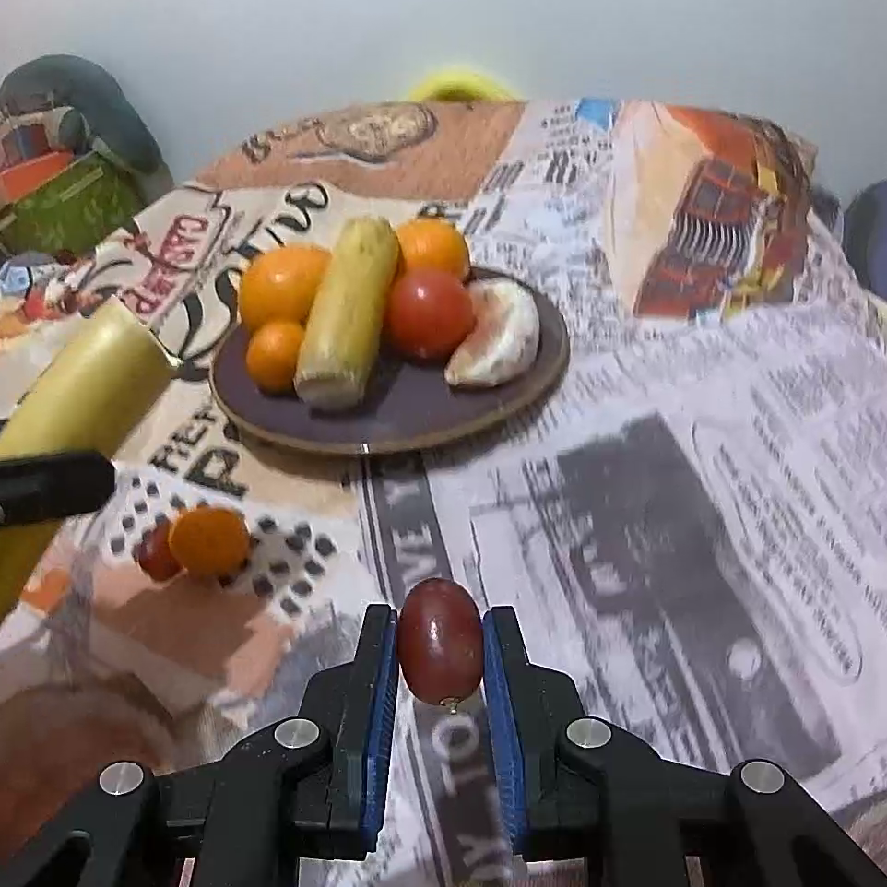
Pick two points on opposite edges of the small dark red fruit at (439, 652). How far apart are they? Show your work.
Actual span ≈ 2.8 cm
Opposite edges: (433, 578), (445, 706)
Span in pixels = √((445 - 433)² + (706 - 578)²) = 129 px
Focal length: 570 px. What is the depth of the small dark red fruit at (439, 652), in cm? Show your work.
Depth = focal length · actual span / span in pixels = 570 · 2.8 / 129 = 12.4 cm
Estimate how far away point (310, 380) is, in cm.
25.5
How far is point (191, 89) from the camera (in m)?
1.171
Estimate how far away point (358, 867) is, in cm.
14.8
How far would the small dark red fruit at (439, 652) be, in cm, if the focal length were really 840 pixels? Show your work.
Depth = focal length · actual span / span in pixels = 840 · 2.8 / 129 = 18.2 cm
